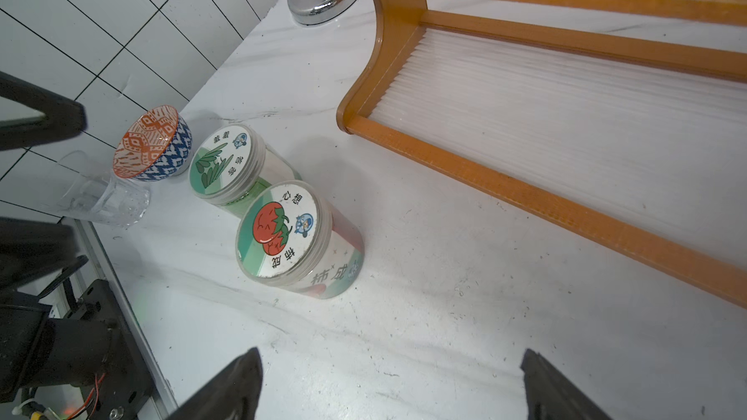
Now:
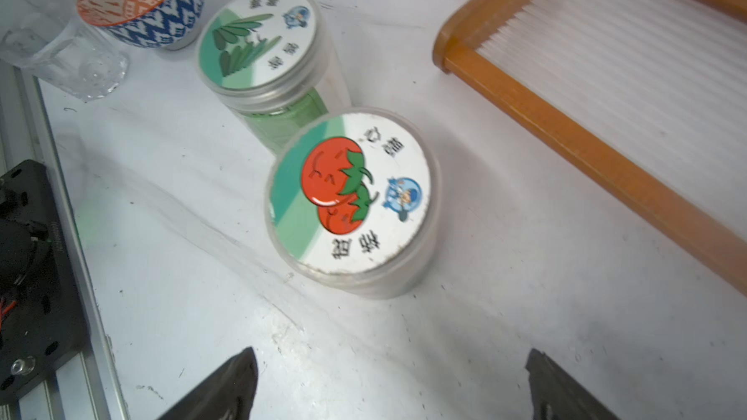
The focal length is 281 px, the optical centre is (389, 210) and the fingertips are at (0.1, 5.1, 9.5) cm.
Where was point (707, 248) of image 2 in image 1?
[513, 197]
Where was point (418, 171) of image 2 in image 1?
[310, 207]
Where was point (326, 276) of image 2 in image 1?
[271, 279]
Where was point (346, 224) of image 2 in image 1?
[278, 248]
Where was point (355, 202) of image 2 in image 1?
[281, 235]
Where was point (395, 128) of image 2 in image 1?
[297, 188]
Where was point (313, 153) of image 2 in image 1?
[257, 216]
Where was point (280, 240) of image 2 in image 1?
[246, 268]
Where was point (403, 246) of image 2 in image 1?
[306, 250]
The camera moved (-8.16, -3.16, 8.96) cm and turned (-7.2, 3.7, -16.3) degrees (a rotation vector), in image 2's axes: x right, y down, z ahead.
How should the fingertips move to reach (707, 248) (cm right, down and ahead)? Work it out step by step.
In image 1: (513, 197)
Lens distortion: small
Without the rotation = (513, 197) rotated by (7.2, -3.7, 16.3) degrees = (496, 195)
Parallax in x = 496 - 707 = -211 px
Pixels from centre = 496 - 389 = 107 px
Depth = (focal length * move right - pixels from centre * move ahead) / parallax = (281 * (-8.16) - 107 * 8.96) / (-211) = (-2292.96 - 958.72) / (-211) = -3251.68 / (-211) = 15.4 cm
Right of the camera ~ 17.5 cm
Down from the camera ~ 1.9 cm
Offset = (right, down, depth) - fingertips = (17.5, 1.9, 15.4) - (0.1, 5.1, 9.5) = (17.4, -3.2, 5.9) cm
Would closing now pinch that exact spot? no
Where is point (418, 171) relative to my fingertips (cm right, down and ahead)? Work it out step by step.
In image 1: (310, 207)
Lens distortion: small
Without the rotation = (310, 207) rotated by (7.2, -3.7, 16.3) degrees = (298, 146)
Parallax in x = 298 - 418 = -120 px
Pixels from centre = 298 - 389 = -91 px
Depth = (focal length * move right - pixels from centre * move ahead) / parallax = (281 * (-8.16) - (-91) * 8.96) / (-120) = (-2292.96 - (-815.36)) / (-120) = -1477.6 / (-120) = 12.3 cm
Right of the camera = (x - centre x) * depth / focal length = (418 - 389) * 12.3 / 281 = 1.3 cm
Down from the camera = (y - centre y) * depth / focal length = (171 - 210) * 12.3 / 281 = -1.7 cm
Offset = (right, down, depth) - fingertips = (1.3, -1.7, 12.3) - (0.1, 5.1, 9.5) = (1.2, -6.8, 2.8) cm
Would closing now pinch that exact spot? no
